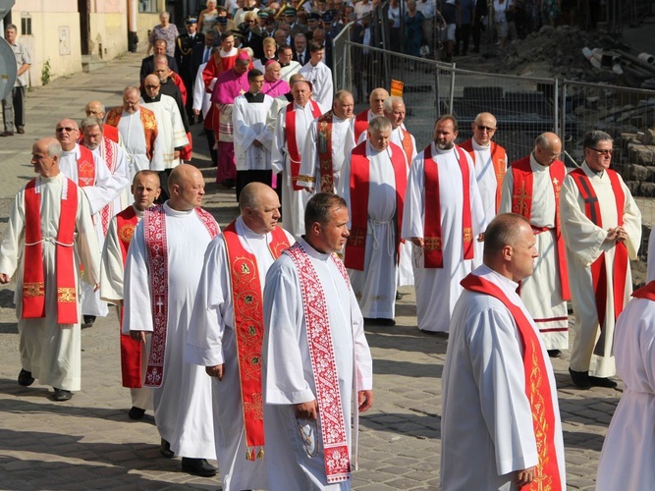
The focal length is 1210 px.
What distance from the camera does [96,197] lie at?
1086cm

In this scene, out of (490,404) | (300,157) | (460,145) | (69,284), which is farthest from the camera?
(300,157)

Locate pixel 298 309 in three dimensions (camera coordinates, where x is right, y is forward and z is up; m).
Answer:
(-0.15, 5.96, -0.32)

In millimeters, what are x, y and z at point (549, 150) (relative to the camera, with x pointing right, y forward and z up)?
(1881, 10262, 803)

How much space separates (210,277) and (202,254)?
109cm

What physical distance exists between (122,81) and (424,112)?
44.3 feet

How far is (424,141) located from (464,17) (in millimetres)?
10141

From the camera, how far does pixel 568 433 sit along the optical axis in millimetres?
8394

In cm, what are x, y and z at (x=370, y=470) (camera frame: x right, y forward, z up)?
(27, 757, -141)

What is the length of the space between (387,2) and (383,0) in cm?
189

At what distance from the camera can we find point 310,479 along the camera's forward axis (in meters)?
5.94

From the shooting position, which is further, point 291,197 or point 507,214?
point 291,197

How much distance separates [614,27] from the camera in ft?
82.6

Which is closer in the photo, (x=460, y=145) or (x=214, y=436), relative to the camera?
(x=214, y=436)

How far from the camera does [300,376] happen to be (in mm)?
5875

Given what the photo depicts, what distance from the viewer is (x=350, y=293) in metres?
6.26

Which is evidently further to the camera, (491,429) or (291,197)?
(291,197)

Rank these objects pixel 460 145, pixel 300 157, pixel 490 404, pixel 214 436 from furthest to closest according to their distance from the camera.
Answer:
1. pixel 300 157
2. pixel 460 145
3. pixel 214 436
4. pixel 490 404

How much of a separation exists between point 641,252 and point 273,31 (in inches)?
447

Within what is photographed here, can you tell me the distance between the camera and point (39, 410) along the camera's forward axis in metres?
8.97

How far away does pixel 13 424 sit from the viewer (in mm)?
8566

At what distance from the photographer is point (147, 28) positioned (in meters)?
36.9

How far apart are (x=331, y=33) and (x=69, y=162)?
33.7 feet
